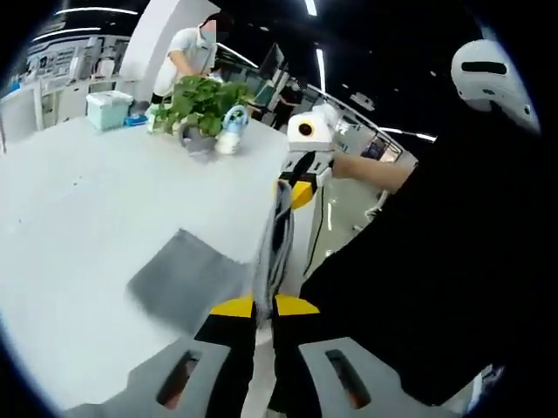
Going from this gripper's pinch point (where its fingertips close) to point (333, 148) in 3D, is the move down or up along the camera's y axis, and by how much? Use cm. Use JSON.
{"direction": "up", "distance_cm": 15.4}

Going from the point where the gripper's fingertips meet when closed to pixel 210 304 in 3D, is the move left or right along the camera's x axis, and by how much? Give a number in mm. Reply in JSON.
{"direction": "left", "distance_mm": 93}

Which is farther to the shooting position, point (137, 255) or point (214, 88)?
point (214, 88)

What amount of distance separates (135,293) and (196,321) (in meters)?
0.102

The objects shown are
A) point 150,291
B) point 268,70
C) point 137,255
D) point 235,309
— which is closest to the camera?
point 235,309

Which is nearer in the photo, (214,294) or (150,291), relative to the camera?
(150,291)

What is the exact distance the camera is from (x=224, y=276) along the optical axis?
0.309 meters

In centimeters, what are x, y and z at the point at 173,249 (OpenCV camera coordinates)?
(-17.5, 6.8, 29.4)

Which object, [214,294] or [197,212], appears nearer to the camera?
[214,294]

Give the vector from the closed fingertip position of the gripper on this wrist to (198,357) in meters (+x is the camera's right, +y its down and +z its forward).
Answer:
(-0.023, 0.000, -0.079)

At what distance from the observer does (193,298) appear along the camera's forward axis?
9.73 inches

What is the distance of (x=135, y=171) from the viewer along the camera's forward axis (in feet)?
1.300

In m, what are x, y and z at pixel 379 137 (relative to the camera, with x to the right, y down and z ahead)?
(3.381, -2.326, 4.710)

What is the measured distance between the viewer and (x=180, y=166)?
1.659 ft

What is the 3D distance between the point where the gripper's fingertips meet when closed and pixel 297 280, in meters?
0.280

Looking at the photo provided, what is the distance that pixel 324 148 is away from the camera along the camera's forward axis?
0.905 feet

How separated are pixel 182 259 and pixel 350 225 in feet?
8.478

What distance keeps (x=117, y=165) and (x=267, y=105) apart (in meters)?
1.723

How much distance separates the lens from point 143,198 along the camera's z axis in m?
0.347

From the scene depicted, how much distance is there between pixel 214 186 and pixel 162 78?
1242 millimetres

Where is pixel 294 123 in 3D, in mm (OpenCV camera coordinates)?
(36, -140, 268)

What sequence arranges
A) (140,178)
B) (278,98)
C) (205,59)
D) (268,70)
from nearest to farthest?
(140,178) → (205,59) → (268,70) → (278,98)

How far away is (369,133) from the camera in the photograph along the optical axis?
4.846 m

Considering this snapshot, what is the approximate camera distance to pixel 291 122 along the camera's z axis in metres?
0.269

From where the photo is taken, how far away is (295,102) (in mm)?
3431

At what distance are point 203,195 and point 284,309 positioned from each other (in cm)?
42.2

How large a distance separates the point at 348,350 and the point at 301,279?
35.8 centimetres
